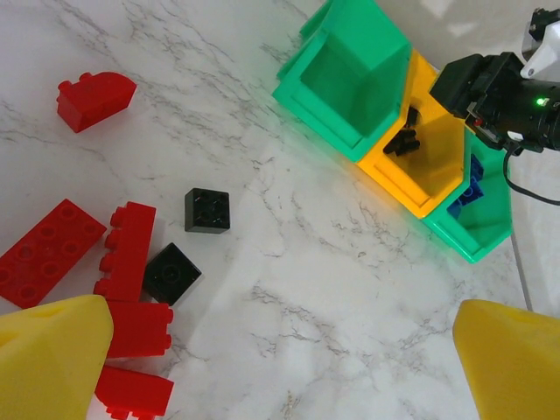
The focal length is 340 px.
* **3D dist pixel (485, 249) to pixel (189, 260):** 16.0 inches
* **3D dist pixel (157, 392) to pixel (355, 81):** 16.8 inches
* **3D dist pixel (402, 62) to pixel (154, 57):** 11.2 inches
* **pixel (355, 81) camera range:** 18.4 inches
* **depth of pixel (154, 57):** 11.9 inches
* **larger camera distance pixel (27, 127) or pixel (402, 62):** pixel (402, 62)
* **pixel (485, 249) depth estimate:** 18.1 inches
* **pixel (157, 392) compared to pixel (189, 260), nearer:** pixel (157, 392)
